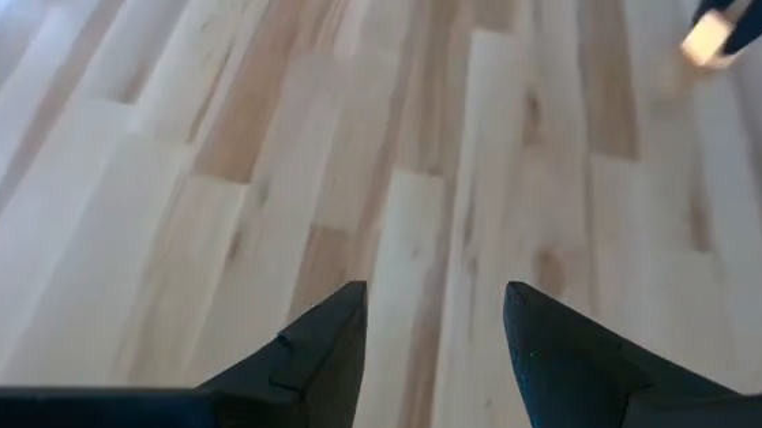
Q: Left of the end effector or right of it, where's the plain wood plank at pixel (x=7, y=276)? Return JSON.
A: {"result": "left"}
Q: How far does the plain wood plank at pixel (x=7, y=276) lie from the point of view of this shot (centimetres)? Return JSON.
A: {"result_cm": 24.4}
